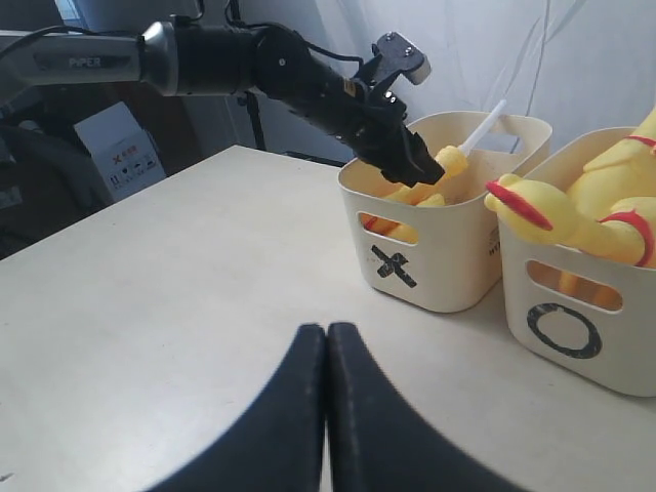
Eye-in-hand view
The depth of the spot at pixel (621, 73) is 69.6 centimetres.
The depth of the spot at pixel (271, 52) is 42.6 centimetres.
The depth of the spot at pixel (479, 296) is 56.4 centimetres.
The depth of the spot at pixel (215, 384) is 53.4 centimetres.
